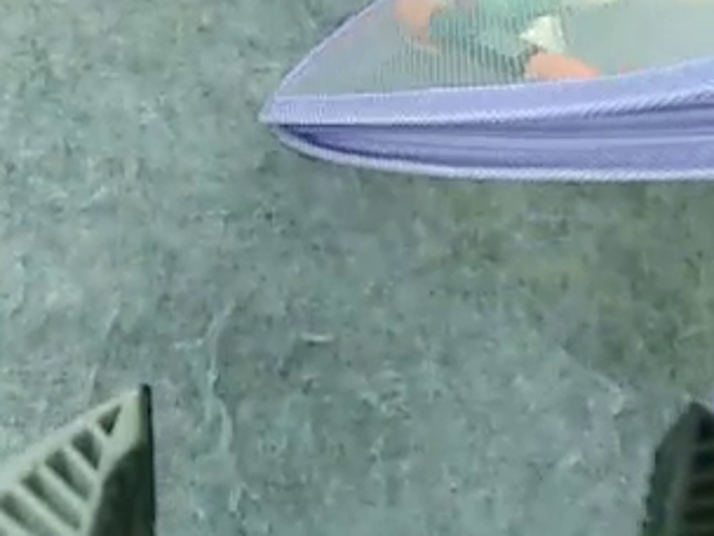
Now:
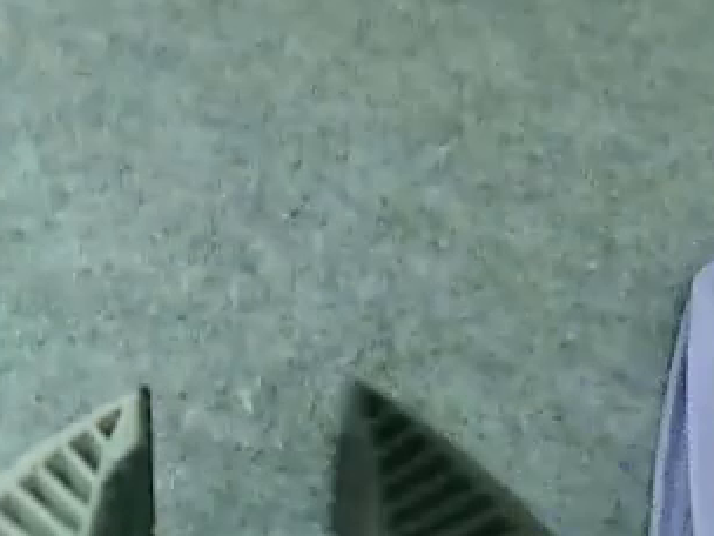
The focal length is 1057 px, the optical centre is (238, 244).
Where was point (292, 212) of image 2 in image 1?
out of view
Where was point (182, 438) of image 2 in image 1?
out of view
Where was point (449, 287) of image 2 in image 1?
[93, 8]
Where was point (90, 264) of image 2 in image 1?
out of view
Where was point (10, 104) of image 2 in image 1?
out of view
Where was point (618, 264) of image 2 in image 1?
out of view
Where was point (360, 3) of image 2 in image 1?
out of view
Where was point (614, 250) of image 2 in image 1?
out of view
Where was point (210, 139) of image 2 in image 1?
out of view
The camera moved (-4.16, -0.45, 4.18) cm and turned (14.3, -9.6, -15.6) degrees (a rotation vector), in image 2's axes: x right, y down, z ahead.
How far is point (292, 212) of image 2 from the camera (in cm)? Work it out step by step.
Same point in image 1: out of view, so can't triangulate
Depth by eye ≈ 32.4 cm
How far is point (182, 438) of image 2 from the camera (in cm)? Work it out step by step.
Same point in image 1: out of view, so can't triangulate
Depth by eye ≈ 27.9 cm
